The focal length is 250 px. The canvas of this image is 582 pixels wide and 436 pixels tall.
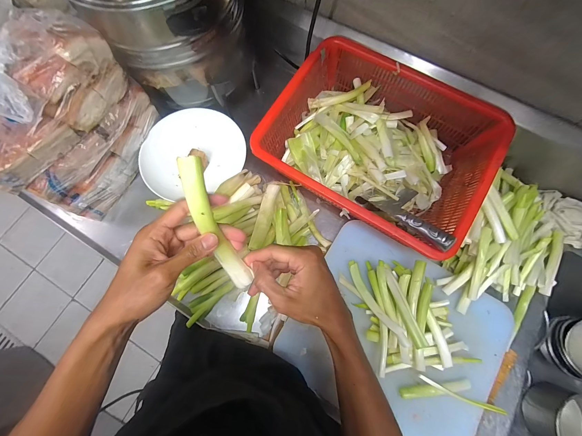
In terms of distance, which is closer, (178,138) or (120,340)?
(120,340)

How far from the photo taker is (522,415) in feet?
2.558

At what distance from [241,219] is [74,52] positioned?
40.3 centimetres

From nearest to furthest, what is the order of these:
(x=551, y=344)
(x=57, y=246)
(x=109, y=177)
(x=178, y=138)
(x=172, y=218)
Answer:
(x=172, y=218) < (x=109, y=177) < (x=178, y=138) < (x=551, y=344) < (x=57, y=246)

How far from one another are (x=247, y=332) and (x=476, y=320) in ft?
1.583

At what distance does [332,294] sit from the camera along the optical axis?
0.277 m

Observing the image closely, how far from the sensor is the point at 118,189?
1.928ft

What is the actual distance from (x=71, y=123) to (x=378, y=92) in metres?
0.653

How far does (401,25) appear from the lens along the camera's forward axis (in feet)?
1.659

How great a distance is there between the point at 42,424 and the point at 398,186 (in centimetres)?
59.4

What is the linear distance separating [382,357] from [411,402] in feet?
0.356

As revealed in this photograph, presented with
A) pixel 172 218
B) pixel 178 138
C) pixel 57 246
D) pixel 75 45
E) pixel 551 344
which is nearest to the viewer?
pixel 172 218

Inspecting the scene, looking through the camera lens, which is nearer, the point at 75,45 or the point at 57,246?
the point at 75,45

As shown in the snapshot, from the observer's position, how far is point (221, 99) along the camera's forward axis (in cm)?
60.4

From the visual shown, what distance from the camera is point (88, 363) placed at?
0.754ft

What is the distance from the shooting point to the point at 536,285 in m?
0.524

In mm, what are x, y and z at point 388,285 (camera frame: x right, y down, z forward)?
(193, 133, 489)

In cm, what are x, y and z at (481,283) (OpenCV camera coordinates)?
(38.3, 13.1, 49.8)

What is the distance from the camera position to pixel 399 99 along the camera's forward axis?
1.971 ft

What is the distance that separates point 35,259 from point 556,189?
7.524ft

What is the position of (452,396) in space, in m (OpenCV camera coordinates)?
(0.296, 0.329, 0.455)

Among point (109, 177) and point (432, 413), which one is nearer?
point (432, 413)

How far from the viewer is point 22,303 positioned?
56.21 inches
